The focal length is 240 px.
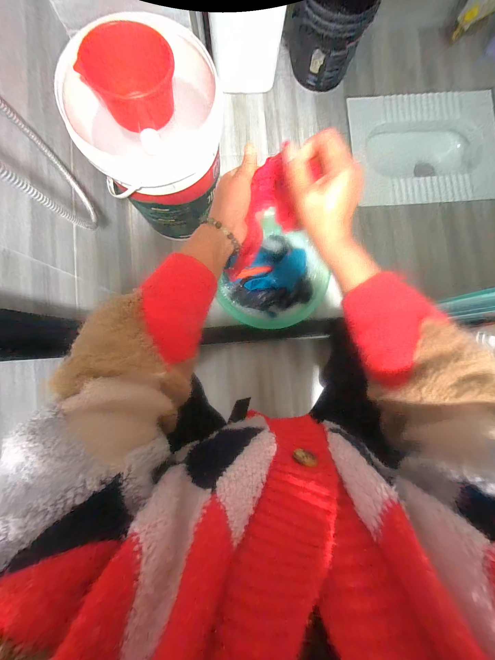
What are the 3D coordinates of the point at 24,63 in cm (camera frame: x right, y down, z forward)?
(-40.6, -48.6, 43.0)

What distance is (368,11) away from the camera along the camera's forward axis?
687 millimetres

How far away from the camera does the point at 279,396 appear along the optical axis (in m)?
0.798

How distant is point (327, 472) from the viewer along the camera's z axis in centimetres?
21.3

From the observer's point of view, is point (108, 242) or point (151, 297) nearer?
point (151, 297)

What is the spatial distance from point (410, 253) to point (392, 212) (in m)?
0.165

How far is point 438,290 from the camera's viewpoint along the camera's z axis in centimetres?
85.3

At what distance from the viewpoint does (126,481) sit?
6.54 inches

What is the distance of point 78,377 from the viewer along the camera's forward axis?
20.0 centimetres

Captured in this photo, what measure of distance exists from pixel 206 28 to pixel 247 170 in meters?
0.810

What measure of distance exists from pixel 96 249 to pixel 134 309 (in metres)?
0.511

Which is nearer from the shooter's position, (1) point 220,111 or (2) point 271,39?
(1) point 220,111

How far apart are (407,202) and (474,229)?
0.268 m

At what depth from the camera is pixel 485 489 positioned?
162 mm

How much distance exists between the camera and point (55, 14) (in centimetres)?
52.4

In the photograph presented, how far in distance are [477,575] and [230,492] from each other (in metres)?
0.147

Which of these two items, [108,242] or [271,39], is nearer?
[108,242]

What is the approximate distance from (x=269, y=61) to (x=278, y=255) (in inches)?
27.55

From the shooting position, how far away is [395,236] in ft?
2.752

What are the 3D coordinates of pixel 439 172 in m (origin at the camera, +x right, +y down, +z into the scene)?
(0.772, -0.636, 0.950)

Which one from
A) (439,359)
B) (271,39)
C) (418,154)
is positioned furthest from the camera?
(418,154)

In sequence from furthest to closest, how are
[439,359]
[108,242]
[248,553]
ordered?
[108,242] > [439,359] > [248,553]

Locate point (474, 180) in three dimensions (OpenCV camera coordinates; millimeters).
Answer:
(840, -554, 875)
